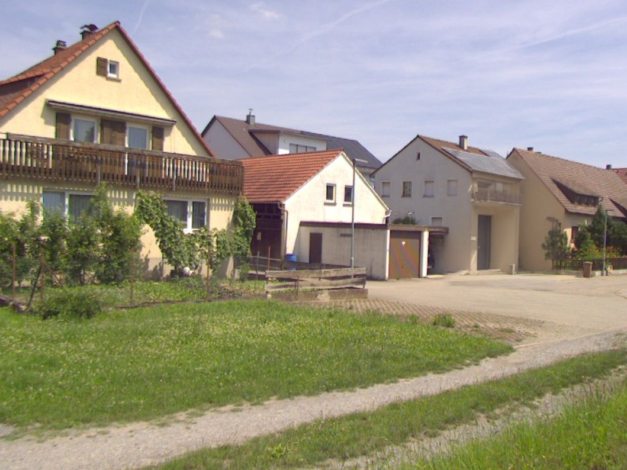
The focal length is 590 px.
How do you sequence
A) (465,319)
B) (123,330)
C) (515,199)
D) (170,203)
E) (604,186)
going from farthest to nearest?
(604,186)
(515,199)
(170,203)
(465,319)
(123,330)

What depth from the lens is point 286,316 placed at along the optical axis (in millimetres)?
11846

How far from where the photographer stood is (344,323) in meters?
11.3

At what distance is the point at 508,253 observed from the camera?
38.8 metres

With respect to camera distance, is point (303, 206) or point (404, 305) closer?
point (404, 305)

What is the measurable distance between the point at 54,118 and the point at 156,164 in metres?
3.89

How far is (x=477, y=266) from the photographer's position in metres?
40.6

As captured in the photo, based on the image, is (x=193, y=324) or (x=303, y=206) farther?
(x=303, y=206)

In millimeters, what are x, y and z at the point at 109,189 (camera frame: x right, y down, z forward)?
(-6967, -1511, 20115)

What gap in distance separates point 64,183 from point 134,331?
10.9m

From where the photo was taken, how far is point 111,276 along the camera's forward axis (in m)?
18.5

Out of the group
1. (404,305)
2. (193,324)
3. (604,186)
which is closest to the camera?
(193,324)

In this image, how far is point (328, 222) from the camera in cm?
2956

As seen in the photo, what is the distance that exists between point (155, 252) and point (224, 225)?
3.18 meters

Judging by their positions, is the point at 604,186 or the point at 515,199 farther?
the point at 604,186

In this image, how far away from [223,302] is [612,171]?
68.9 m

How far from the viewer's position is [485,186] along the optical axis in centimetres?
4378

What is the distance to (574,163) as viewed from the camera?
63526mm

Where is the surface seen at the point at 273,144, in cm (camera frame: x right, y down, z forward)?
(-304, -674, 4539)

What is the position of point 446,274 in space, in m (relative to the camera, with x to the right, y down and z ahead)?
(6.88, 1.99, 30.30)

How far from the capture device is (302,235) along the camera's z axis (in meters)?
31.0

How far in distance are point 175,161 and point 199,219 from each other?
262 cm

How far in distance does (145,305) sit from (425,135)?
35144 mm
